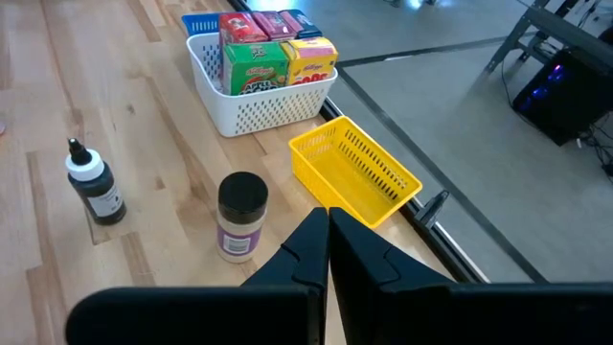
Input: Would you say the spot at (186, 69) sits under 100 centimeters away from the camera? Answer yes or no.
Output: yes
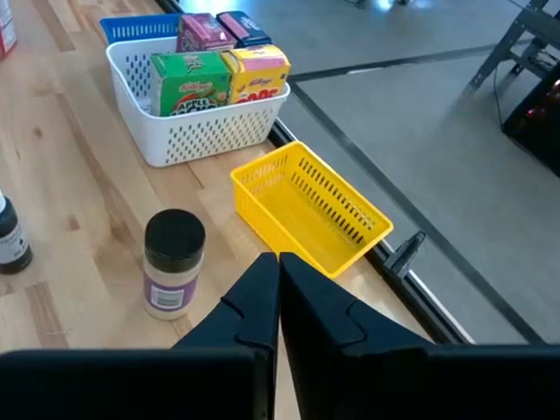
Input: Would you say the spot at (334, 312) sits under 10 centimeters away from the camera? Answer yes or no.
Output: yes
